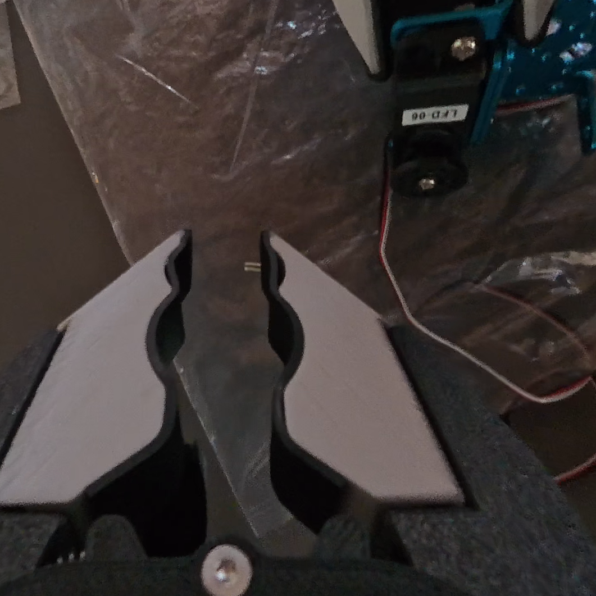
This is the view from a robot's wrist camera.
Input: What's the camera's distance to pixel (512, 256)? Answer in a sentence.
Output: The camera sees pixel (512, 256) at a depth of 6.2 inches.
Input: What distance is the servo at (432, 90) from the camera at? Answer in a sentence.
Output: From the viewpoint of this photo, the servo at (432, 90) is 4.5 inches away.
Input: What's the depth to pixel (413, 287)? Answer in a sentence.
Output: Judging by eye, pixel (413, 287) is 6.1 inches from the camera.
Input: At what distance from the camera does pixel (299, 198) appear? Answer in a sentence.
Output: Pixel (299, 198) sits 6.2 inches from the camera.
